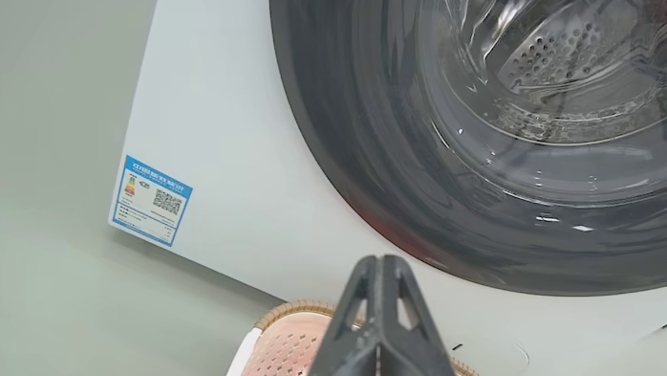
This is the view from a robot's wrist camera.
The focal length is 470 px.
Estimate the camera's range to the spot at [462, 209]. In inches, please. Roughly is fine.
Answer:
17 inches
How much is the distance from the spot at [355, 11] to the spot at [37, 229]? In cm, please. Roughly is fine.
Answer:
44 centimetres
